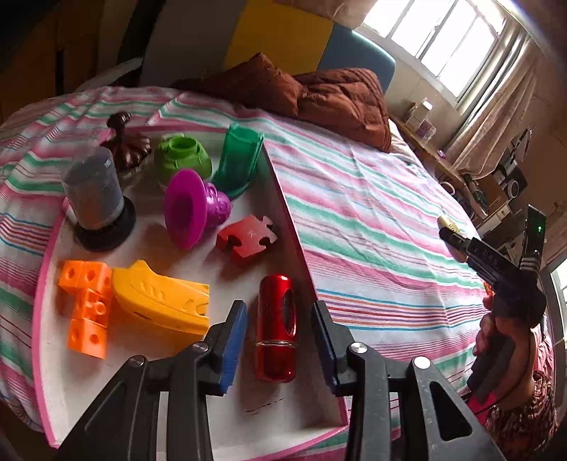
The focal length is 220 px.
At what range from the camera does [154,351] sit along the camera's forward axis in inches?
4.17

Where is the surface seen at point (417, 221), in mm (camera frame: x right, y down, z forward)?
(256, -47, 340)

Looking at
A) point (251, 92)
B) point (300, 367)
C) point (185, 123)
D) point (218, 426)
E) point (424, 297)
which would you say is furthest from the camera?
point (251, 92)

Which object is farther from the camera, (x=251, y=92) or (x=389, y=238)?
(x=251, y=92)

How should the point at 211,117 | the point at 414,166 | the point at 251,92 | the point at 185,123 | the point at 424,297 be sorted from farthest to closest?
the point at 414,166 → the point at 251,92 → the point at 211,117 → the point at 185,123 → the point at 424,297

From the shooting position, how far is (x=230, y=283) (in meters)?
0.149

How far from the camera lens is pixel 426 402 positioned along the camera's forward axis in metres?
0.043

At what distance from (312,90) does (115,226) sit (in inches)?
21.14

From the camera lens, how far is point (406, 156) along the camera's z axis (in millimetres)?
543

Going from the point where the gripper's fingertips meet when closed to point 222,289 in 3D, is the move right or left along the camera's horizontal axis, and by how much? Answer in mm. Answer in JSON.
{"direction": "left", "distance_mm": 39}

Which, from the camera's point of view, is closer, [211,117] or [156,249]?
[156,249]

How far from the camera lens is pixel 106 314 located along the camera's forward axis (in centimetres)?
9.7

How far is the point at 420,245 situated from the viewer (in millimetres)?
296

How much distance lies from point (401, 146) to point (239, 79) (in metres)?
0.534

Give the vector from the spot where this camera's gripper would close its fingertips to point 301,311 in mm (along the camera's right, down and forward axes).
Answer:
(15, 8, 11)

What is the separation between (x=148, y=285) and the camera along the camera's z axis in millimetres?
104

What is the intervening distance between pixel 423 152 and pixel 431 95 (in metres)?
0.696

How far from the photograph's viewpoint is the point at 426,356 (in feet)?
0.567

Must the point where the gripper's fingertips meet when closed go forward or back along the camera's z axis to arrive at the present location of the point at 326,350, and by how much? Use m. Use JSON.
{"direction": "back", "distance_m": 0.048}

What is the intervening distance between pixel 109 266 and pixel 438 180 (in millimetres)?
1359

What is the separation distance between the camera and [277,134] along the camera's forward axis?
0.304 m

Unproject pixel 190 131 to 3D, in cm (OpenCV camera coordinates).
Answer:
(-9.9, -12.9, 20.5)

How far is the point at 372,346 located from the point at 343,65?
40.00 inches

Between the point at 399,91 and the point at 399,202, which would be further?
the point at 399,91

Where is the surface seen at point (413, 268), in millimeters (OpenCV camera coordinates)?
(179, 29, 250)

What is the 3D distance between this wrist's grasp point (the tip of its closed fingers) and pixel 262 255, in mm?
50

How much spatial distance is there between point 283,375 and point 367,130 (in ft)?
1.637
